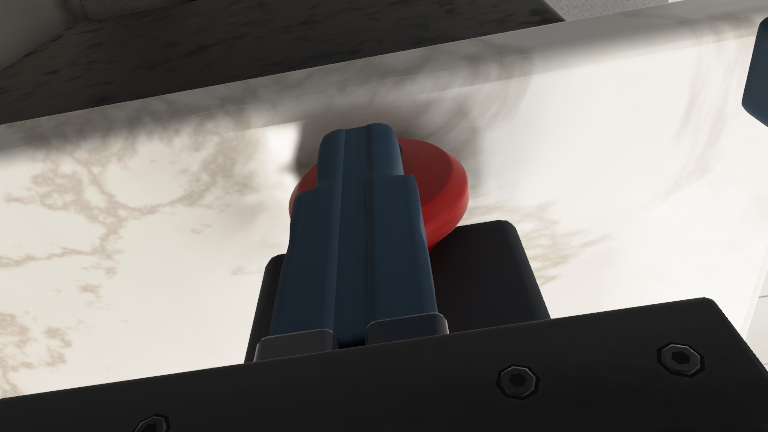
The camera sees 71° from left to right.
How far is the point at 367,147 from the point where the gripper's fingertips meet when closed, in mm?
21

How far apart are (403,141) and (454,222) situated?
5.5cm

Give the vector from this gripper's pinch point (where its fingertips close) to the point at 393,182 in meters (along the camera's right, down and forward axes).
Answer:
(0.007, 0.006, -0.036)

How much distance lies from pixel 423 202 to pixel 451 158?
35 millimetres

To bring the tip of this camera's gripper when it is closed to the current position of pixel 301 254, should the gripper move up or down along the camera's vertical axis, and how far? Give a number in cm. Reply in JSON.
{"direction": "down", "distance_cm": 2.0}

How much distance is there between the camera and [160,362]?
14.44 inches

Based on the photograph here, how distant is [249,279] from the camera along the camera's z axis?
0.33 metres

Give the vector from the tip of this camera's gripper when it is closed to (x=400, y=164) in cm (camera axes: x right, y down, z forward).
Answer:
(0.9, 0.0, -2.0)

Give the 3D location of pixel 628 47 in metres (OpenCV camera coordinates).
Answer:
(0.115, -0.079, 0.253)

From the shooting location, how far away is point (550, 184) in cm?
29.3

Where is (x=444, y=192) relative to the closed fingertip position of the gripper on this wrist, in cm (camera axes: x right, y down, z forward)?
(2.9, 0.4, 6.3)

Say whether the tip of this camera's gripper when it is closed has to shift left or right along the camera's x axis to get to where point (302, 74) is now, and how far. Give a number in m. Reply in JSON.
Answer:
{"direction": "left", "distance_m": 0.038}

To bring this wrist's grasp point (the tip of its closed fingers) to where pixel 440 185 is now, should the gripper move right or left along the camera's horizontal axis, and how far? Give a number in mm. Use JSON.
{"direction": "right", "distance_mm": 28}

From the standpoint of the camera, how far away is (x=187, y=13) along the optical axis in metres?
0.89

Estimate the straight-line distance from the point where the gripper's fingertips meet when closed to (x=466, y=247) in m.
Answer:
0.10

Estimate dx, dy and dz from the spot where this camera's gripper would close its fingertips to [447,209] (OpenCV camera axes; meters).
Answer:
(0.030, 0.010, 0.060)

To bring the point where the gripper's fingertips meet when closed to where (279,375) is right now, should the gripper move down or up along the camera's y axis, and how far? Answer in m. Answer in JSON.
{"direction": "down", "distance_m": 0.033}

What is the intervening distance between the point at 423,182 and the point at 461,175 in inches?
0.73

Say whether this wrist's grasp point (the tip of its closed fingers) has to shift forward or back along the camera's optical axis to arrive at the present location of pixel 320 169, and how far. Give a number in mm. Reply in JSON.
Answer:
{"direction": "back", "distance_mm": 24}

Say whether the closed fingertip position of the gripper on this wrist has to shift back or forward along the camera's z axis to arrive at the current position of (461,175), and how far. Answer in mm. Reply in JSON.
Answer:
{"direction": "forward", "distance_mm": 75}
